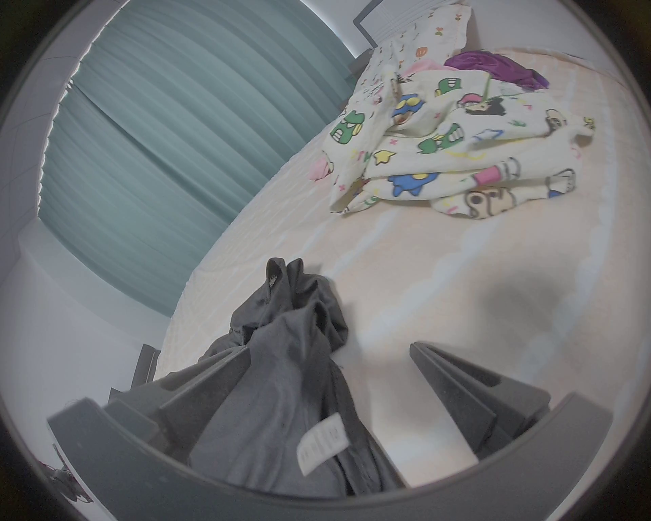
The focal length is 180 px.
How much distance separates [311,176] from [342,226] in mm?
225

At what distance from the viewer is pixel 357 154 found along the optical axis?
163 mm

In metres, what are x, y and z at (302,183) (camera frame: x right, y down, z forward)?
(-0.056, -0.197, 0.425)

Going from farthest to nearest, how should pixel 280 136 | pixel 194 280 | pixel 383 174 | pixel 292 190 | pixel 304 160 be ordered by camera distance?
pixel 280 136 > pixel 194 280 > pixel 304 160 > pixel 292 190 > pixel 383 174

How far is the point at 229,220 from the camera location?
1.384m

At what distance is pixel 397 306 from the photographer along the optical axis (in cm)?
11.4

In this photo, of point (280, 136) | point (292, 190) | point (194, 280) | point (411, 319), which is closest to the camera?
point (411, 319)

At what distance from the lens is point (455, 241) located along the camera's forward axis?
10.7 centimetres

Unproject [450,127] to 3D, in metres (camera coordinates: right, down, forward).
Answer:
(0.111, -0.118, 0.111)

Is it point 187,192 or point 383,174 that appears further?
point 187,192

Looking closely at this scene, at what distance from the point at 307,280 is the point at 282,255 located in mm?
121

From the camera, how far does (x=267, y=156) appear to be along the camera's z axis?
1.174 m

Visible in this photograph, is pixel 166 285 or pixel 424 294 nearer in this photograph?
pixel 424 294

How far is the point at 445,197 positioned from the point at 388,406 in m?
0.145

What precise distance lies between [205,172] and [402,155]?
4.893 feet

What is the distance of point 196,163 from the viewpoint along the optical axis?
1.038 metres

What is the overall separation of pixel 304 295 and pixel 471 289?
127mm

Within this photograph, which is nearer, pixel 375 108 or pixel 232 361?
pixel 232 361

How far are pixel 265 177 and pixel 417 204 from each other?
1.387 m

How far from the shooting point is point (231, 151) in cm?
107.4

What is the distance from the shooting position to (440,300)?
0.317ft

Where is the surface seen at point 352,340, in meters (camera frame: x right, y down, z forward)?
(0.020, 0.058, 0.122)

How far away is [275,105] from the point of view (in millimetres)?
968
